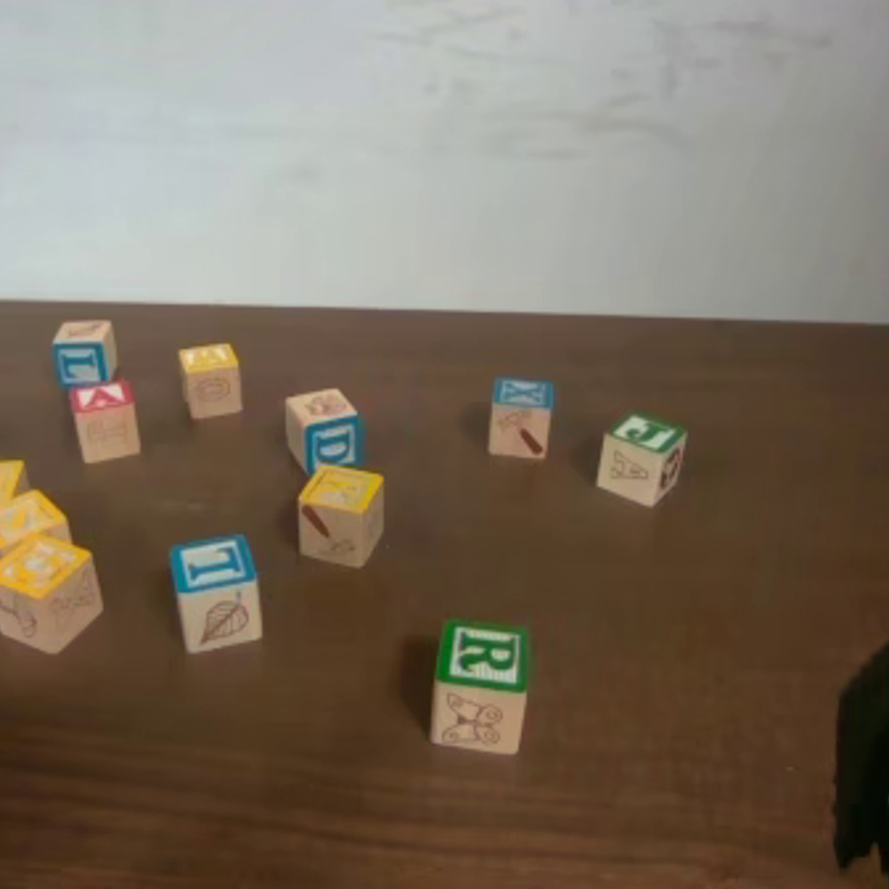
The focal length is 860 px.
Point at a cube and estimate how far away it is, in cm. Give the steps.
Location: (212, 567)
Edge pixels: (208, 539), (227, 643)
Apparent size = √((227 - 208)² + (643 - 539)²) = 106 px
Physical size ≈ 4.1 cm
Distance from the camera = focal length · physical size / apparent size = 860 · 4.1 / 106 = 33.3 cm
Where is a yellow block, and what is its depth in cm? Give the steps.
Location: (342, 490)
Edge pixels: (307, 483), (378, 494)
Apparent size = √((378 - 307)² + (494 - 483)²) = 72 px
Physical size ≈ 3.2 cm
Distance from the camera = focal length · physical size / apparent size = 860 · 3.2 / 72 = 38.2 cm
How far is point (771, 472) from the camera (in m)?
0.452
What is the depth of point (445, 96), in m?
0.568
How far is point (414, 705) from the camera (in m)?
0.315
